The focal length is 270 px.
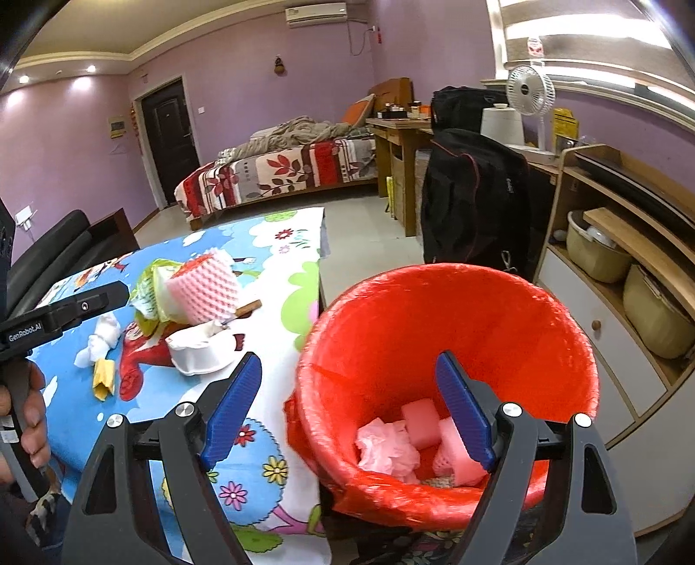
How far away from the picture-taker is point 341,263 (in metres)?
1.530

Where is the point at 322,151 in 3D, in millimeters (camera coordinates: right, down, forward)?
(-228, -1137, 2038)

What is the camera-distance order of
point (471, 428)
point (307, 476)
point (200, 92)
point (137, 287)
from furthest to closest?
point (200, 92), point (137, 287), point (307, 476), point (471, 428)

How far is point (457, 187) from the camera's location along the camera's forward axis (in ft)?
2.166

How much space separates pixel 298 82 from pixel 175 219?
2419 millimetres

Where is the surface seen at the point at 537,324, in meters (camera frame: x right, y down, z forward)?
(0.197, 0.040, 0.230)

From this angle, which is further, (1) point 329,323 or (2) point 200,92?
(2) point 200,92

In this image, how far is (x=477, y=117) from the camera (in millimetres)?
724

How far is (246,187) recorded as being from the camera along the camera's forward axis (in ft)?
6.935

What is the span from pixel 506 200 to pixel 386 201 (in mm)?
1699

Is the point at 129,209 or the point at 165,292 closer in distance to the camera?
the point at 165,292

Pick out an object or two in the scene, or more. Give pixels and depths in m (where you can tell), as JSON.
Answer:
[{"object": "pink tissue", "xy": [385, 448], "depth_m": 0.298}, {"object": "small yellow scrap", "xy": [103, 378]}, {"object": "bed", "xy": [278, 173], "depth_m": 2.096}, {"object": "black bag", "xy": [474, 195], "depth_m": 0.592}]

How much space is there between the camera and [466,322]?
0.996ft

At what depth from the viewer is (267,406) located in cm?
21.5

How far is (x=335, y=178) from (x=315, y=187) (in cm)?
20.0

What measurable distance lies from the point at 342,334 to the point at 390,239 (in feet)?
4.857

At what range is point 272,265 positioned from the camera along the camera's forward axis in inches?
15.96

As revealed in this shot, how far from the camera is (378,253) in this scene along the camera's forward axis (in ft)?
5.122
